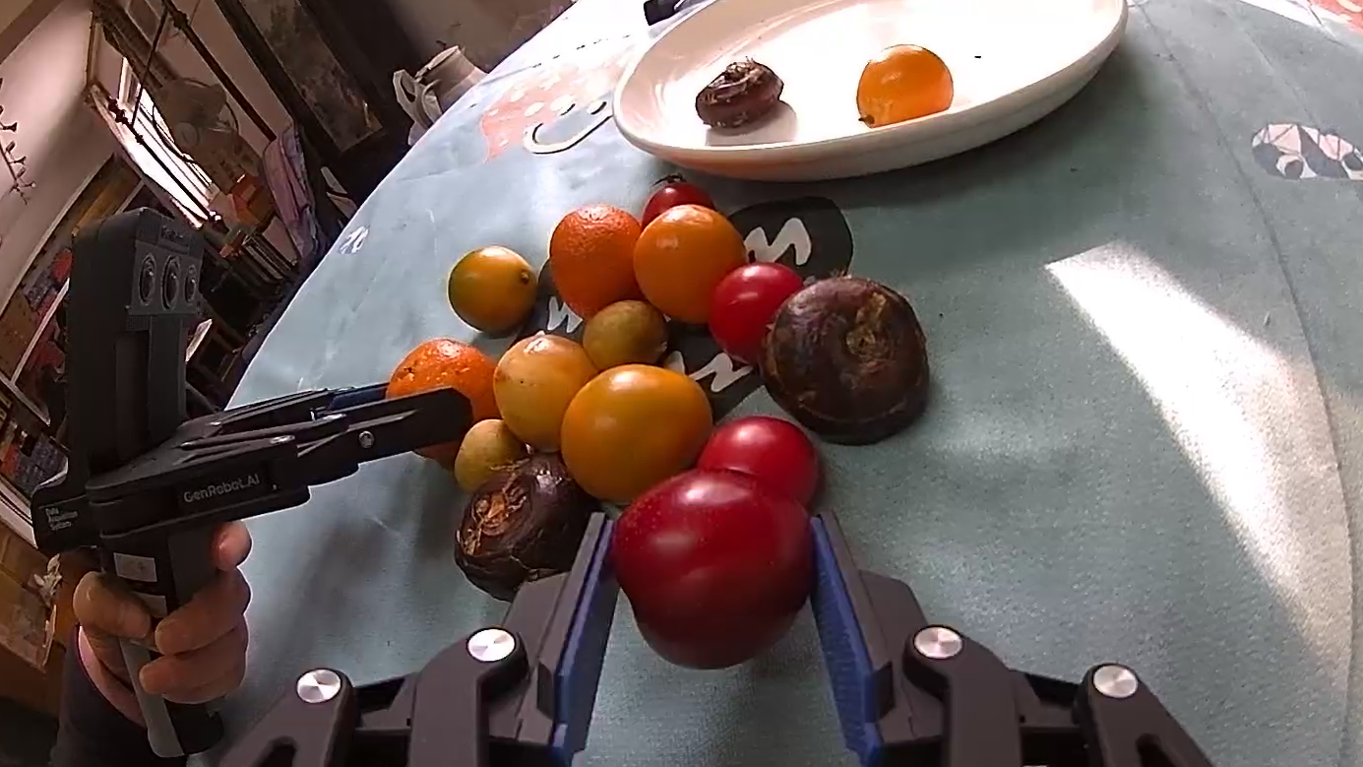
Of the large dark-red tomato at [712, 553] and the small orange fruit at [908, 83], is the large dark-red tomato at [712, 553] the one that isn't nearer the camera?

no

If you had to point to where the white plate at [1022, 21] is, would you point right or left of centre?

right

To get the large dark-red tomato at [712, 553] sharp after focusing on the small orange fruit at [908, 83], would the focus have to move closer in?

yes

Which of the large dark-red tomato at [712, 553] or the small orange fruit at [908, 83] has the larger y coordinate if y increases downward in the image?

the large dark-red tomato

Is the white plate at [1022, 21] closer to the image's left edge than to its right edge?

no

